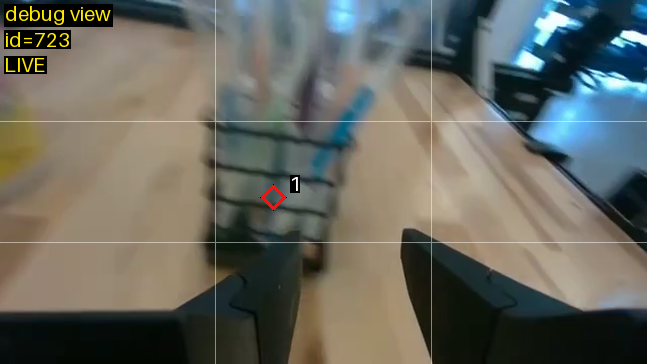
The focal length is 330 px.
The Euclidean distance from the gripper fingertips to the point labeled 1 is 8.3 cm.
